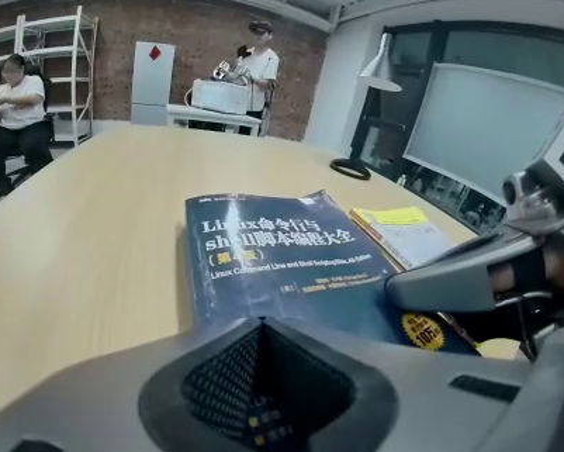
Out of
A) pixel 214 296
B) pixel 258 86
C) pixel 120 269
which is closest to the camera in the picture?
pixel 214 296

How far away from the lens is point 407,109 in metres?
2.38

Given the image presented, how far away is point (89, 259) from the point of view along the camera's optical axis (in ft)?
0.49

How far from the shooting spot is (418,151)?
2.29m

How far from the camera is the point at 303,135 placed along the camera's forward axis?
156.01 inches

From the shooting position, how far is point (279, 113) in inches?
140.03

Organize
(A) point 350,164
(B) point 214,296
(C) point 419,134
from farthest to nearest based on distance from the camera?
1. (C) point 419,134
2. (A) point 350,164
3. (B) point 214,296

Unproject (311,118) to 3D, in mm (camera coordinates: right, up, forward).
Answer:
(588, 2014, 3740)

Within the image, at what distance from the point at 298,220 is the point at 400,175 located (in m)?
2.91

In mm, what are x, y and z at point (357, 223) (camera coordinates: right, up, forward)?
(122, 4, 336)

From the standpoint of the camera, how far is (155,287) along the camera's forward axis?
0.15 m

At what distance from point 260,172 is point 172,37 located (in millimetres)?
3585

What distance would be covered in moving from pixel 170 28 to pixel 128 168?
3.62 metres

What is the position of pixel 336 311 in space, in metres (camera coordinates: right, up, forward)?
(0.038, -0.058, 0.140)

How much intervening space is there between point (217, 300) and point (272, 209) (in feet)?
0.34

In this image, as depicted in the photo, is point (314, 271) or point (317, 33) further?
point (317, 33)

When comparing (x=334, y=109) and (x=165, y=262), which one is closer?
(x=165, y=262)

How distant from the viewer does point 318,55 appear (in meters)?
3.17

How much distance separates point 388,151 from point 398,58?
137.0 centimetres

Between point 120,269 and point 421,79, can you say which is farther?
point 421,79

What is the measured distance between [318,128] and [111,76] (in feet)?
11.66

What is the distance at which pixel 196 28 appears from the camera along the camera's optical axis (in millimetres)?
2299

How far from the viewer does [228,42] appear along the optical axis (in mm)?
2594
